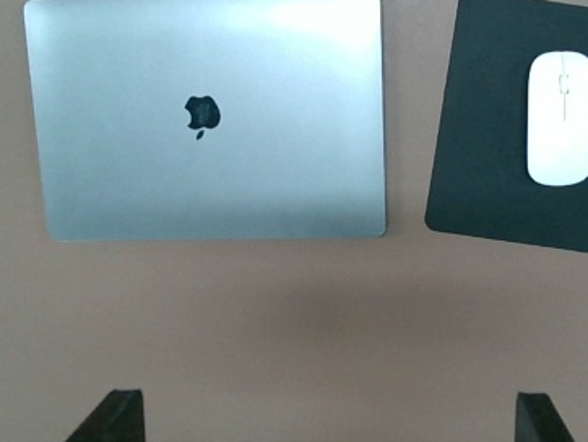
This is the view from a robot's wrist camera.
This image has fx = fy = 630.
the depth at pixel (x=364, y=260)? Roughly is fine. 56cm
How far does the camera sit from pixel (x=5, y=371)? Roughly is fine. 65cm
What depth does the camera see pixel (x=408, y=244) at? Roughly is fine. 55cm
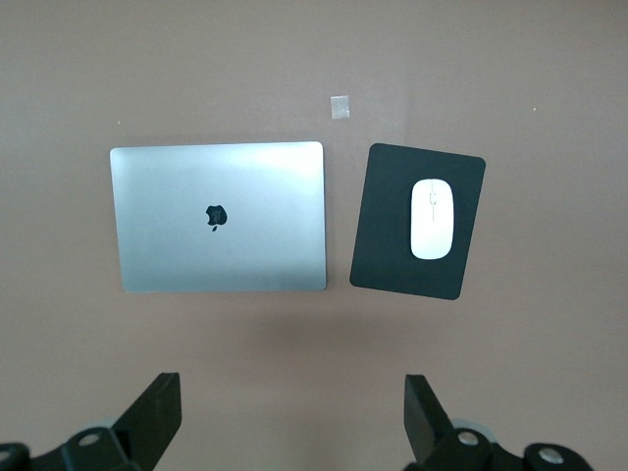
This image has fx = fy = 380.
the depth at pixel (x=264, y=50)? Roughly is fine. 52cm
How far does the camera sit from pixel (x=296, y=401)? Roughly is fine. 59cm
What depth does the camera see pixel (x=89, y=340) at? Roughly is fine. 59cm
